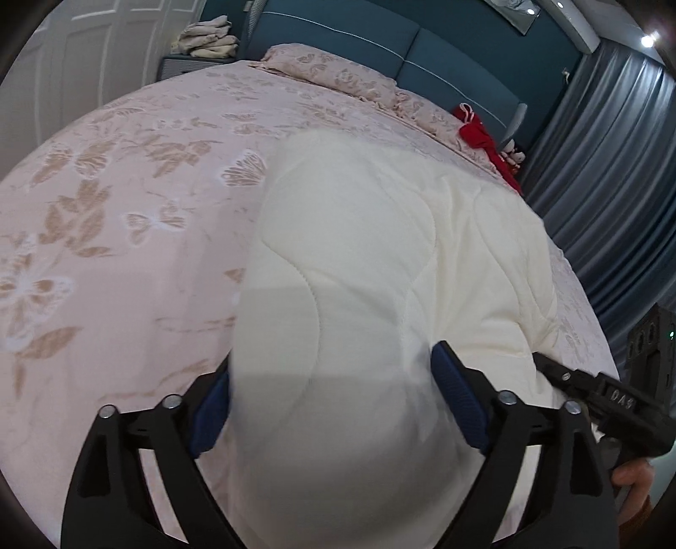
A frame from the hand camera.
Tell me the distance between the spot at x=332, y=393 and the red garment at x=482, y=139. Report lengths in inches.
~60.8 in.
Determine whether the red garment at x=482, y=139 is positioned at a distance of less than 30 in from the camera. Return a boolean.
False
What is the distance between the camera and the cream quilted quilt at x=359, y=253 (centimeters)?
~12.3 cm.
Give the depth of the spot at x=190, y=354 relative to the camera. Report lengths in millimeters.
~146 mm.
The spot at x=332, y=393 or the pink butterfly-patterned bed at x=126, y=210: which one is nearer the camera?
The spot at x=332, y=393.
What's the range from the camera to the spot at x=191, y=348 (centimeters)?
~14.9 cm.
